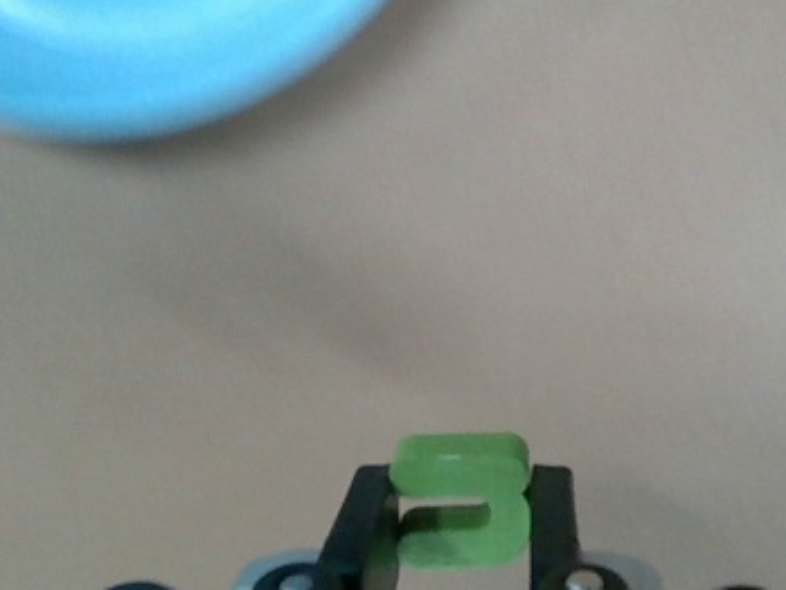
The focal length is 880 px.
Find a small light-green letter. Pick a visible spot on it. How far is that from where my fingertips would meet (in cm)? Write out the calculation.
Where the fingertips would meet: pixel (461, 551), depth ≈ 16.4 cm
Small light-green letter: pixel (462, 496), depth ≈ 14.9 cm
Forward = object depth - fingertip depth = 14.9 - 16.4 = -1.5 cm
Right of the fingertips ≈ 0.1 cm
Down from the fingertips ≈ -1.5 cm
Total distance = sqrt(forward^2 + right^2 + down^2) = sqrt((-1.5)^2 + 0.1^2 + (-1.5)^2) = 2.1 cm
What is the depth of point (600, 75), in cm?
22.7
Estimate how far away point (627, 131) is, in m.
0.229
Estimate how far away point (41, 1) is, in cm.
22.3
